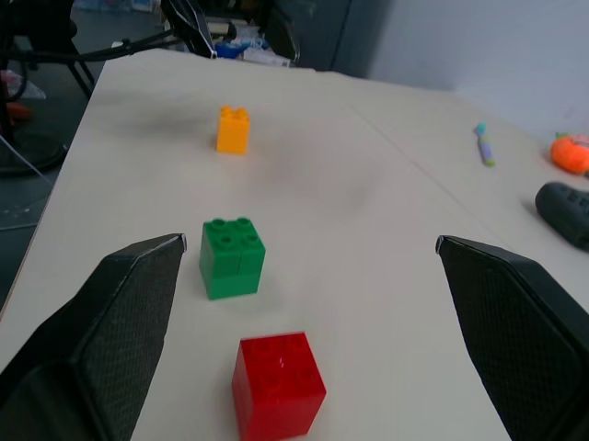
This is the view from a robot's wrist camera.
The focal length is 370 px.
I'm wondering whether the yellow-orange cube near (232,130) is less wide than 0.65 in.

No

Okay, and how long is the yellow-orange cube near (232,130)?

Around 1.8 in

Can you tell how far the red cube near (278,386) is from the camera?

Around 5.9 in

How far is the yellow-orange cube near (232,130) from me, looking through this camera?

Around 14.4 in

